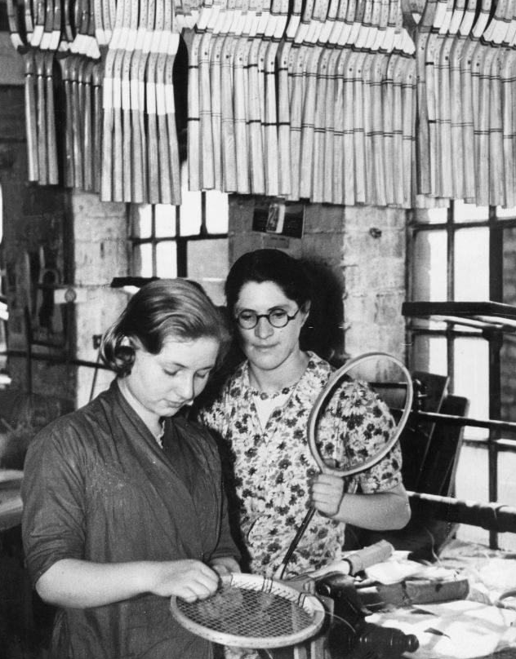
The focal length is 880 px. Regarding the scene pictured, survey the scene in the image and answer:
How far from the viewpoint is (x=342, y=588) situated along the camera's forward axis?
283 cm

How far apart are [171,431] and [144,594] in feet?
1.35

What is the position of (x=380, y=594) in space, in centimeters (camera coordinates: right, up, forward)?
(46, -101, 336)

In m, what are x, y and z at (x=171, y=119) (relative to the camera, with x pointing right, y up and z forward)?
(-0.30, 0.74, 3.06)

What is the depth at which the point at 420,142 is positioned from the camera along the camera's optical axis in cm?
326

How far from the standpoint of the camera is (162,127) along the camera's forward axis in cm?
304

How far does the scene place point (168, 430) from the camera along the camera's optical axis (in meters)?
2.32

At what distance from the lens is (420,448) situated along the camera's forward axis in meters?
3.98

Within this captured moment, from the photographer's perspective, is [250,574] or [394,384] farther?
[394,384]

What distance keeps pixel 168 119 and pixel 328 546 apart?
5.04 feet

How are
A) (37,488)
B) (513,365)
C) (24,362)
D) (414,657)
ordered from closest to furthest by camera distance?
(37,488) < (414,657) < (513,365) < (24,362)

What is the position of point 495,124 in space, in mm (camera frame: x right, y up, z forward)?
(904, 779, 3296)

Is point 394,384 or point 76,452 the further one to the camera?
point 394,384

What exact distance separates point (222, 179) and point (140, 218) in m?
2.10

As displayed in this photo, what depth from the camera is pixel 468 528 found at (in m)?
4.21

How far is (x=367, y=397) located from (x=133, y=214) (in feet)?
8.80

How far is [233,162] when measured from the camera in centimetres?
302

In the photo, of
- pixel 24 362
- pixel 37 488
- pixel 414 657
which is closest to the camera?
pixel 37 488

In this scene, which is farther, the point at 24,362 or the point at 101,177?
the point at 24,362

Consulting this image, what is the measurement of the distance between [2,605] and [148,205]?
7.53ft

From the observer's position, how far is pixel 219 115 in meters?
2.99

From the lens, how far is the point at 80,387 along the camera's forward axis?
533cm

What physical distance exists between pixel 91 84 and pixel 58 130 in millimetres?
206
